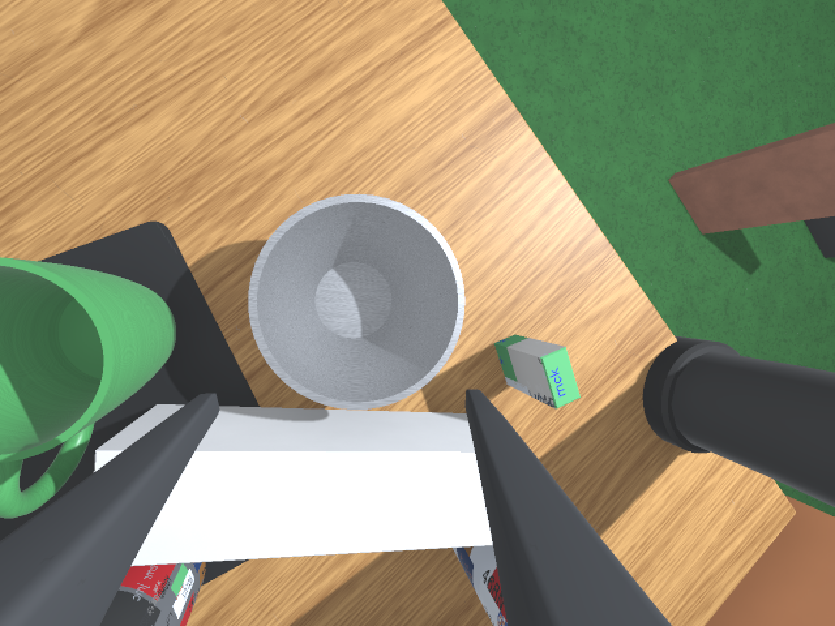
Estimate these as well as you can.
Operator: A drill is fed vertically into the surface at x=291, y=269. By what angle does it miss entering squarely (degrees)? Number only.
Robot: 61
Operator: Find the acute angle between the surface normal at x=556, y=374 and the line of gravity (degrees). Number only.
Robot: 0
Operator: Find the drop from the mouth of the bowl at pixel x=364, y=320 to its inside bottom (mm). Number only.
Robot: 51
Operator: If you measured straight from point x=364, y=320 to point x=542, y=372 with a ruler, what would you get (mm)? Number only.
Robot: 114
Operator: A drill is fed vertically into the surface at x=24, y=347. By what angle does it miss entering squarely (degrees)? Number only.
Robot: 84
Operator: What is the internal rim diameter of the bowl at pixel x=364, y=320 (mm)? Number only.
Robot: 104
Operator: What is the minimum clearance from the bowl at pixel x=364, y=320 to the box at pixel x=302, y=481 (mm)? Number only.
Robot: 16
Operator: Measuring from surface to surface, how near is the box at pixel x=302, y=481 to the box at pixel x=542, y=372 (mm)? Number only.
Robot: 36
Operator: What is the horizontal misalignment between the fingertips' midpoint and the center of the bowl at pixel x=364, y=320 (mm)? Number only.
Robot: 28
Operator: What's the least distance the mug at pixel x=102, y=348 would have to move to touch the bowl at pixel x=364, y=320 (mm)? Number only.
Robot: 44
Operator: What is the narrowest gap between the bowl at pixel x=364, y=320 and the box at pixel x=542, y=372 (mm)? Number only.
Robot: 48
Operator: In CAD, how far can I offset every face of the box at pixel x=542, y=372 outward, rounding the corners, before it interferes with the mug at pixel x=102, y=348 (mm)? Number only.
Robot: 198
